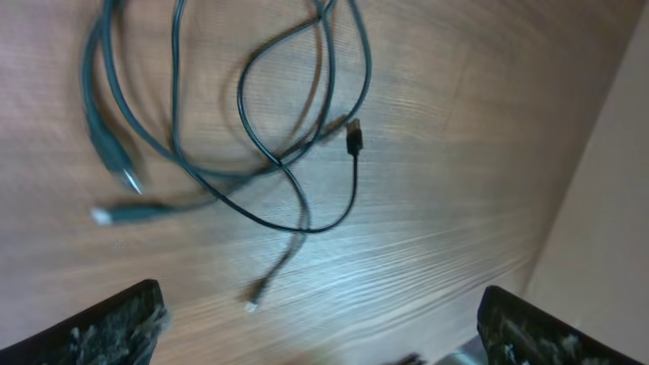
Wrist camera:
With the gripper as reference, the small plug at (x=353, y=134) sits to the right.
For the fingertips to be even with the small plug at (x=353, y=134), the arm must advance 19.1 cm.
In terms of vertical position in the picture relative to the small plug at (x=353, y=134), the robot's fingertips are further down.
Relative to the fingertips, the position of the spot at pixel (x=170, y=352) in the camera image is lower.
